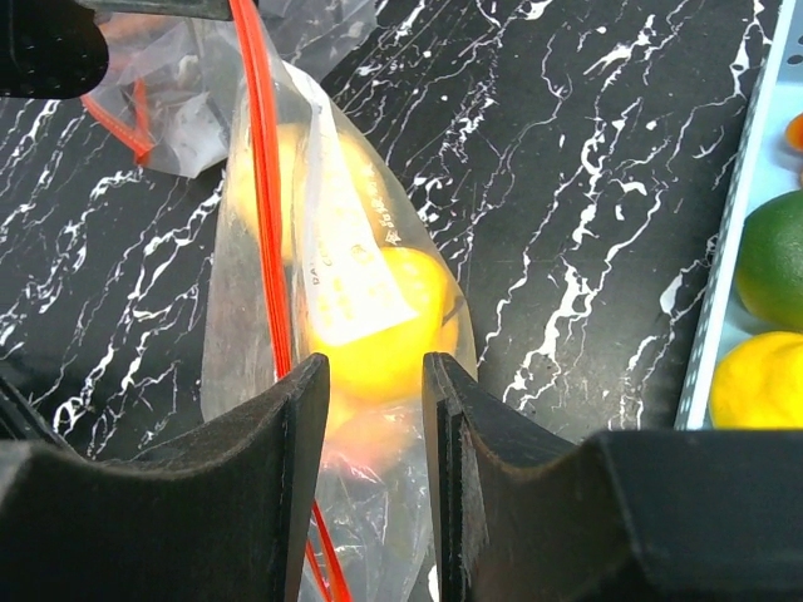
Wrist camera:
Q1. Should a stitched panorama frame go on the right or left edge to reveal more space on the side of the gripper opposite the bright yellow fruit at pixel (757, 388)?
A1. Left

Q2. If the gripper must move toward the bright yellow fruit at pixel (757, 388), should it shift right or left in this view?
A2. Right

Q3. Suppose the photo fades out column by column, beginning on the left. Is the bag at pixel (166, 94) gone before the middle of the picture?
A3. Yes

